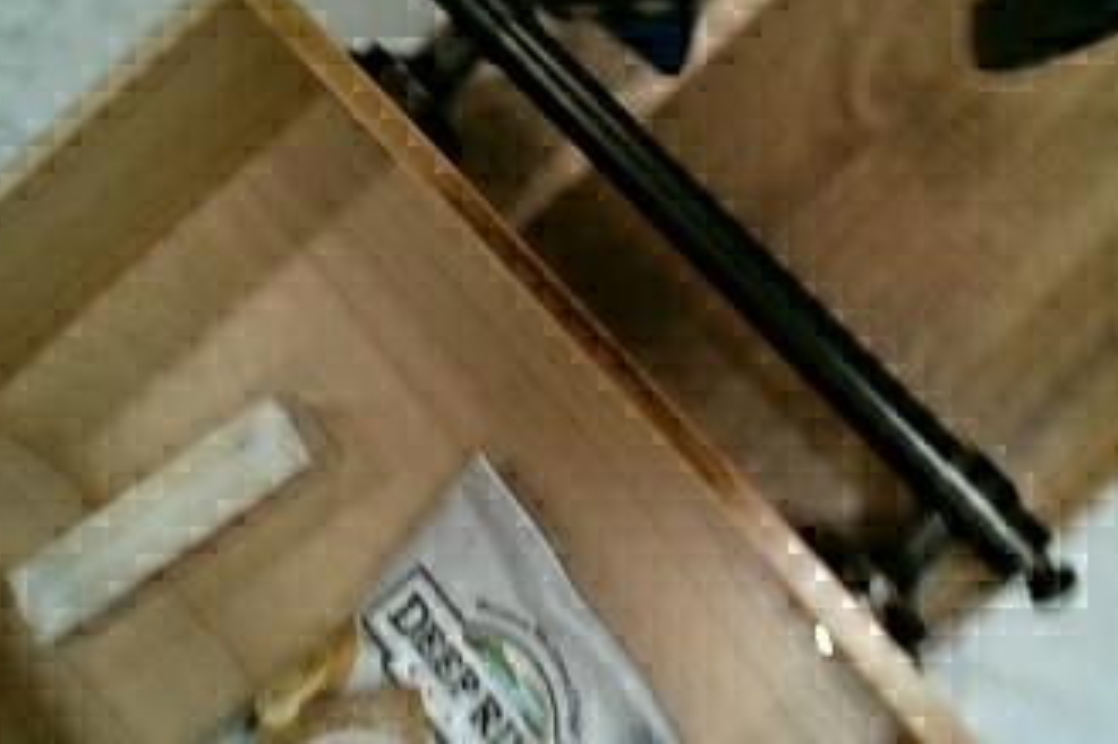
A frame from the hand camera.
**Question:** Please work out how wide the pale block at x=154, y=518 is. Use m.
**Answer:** 0.030 m

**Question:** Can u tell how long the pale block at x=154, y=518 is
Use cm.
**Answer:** 11.9 cm

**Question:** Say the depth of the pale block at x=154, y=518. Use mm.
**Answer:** 380 mm

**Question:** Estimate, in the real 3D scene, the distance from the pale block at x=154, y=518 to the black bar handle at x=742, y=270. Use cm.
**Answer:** 22.9 cm

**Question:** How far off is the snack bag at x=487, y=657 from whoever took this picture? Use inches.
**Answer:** 14.1 in

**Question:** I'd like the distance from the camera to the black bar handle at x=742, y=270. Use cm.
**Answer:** 34.3 cm

